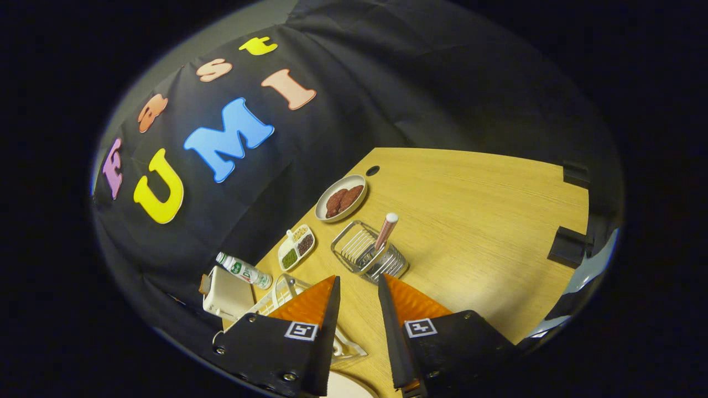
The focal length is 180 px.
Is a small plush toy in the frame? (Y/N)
N.
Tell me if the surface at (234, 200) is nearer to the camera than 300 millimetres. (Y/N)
N.
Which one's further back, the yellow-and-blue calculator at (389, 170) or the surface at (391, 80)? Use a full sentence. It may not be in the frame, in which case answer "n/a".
n/a
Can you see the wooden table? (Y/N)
Y.
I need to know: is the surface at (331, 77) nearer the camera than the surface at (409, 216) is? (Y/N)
N.
